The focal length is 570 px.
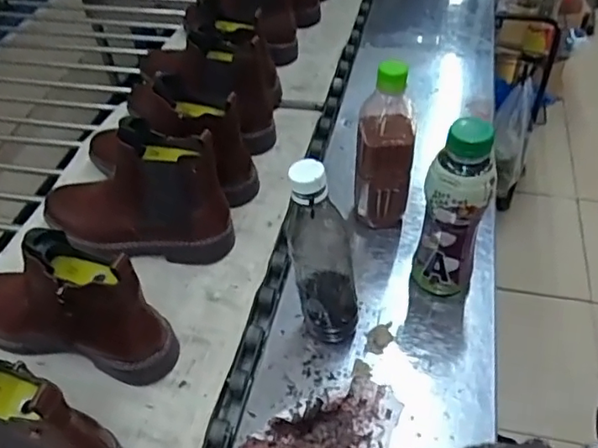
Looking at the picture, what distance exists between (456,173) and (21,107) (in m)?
0.796

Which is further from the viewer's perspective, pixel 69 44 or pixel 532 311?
pixel 532 311

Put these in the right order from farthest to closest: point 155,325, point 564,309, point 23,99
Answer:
point 564,309 > point 23,99 > point 155,325

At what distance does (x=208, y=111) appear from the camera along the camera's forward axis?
68.2cm

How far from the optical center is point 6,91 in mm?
1020

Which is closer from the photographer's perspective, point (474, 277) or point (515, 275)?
point (474, 277)

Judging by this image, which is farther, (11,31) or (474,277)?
(11,31)

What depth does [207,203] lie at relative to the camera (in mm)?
684

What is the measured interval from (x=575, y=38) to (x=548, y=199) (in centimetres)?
56.5

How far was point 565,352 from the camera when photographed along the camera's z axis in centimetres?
145.7

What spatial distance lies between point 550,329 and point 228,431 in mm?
1164

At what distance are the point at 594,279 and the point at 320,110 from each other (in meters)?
1.098

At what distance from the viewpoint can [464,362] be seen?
569 millimetres

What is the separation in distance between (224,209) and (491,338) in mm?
334

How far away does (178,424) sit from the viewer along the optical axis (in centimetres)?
56.8

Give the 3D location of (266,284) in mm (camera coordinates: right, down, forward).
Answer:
(-38, 71, 674)

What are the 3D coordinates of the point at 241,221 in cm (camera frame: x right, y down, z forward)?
(-7.5, -0.3, 75.0)

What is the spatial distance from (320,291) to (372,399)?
0.111 metres

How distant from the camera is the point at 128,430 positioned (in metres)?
0.564

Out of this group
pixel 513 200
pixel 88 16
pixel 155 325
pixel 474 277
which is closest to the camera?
pixel 155 325

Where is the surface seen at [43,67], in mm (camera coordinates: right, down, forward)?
(-471, -289, 1059)

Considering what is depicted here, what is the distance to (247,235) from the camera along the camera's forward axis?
2.407 ft

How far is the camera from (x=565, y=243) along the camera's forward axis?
1.663 metres
